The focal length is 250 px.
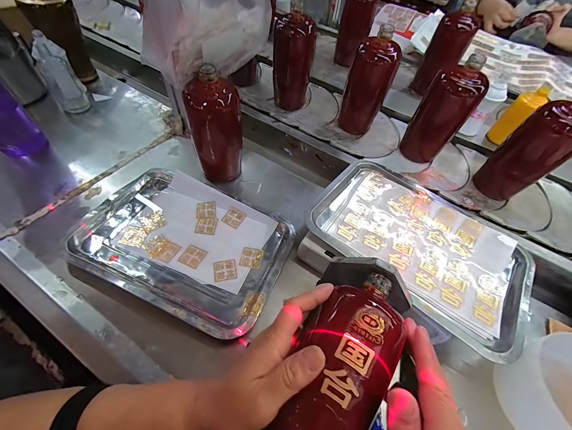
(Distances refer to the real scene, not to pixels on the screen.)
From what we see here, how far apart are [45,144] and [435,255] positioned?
0.70m

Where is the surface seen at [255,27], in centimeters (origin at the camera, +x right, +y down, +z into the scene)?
(-4.5, -27.1, 36.6)

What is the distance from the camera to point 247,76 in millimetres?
619

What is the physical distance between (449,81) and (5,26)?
82.4 cm

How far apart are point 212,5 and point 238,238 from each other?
309 mm

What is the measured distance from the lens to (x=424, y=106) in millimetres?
460

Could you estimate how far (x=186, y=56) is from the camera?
345 millimetres

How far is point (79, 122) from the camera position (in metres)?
0.52

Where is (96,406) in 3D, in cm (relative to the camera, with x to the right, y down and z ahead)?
(-16.0, 16.1, 21.4)

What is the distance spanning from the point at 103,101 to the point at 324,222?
587 millimetres

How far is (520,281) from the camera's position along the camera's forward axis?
1.153 feet

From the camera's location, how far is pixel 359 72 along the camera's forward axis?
0.47 metres

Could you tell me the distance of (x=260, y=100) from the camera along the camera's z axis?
0.60 m

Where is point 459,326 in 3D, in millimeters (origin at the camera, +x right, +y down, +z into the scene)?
(214, 137, 312)

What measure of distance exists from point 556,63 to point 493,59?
0.559 feet

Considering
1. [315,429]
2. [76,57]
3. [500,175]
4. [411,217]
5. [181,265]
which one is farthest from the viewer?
[76,57]

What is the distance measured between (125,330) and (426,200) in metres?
0.48

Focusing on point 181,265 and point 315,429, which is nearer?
point 315,429

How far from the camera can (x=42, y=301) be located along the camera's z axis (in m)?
0.33

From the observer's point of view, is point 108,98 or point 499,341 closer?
point 499,341

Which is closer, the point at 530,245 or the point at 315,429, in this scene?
the point at 315,429

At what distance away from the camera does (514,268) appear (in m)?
0.37

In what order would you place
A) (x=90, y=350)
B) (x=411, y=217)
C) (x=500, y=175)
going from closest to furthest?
1. (x=90, y=350)
2. (x=411, y=217)
3. (x=500, y=175)
